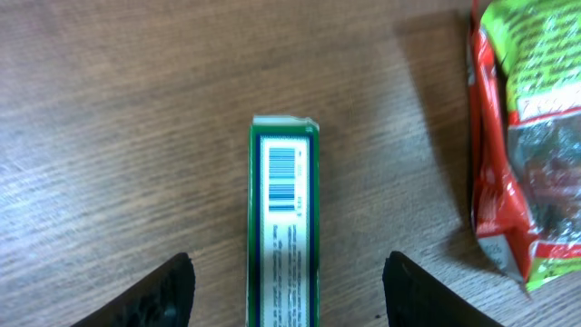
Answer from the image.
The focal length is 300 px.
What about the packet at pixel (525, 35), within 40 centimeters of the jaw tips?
yes
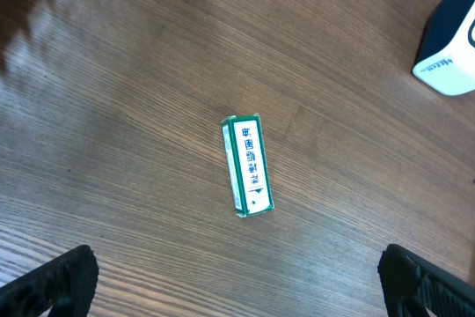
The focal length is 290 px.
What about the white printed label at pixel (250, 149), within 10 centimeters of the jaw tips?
no
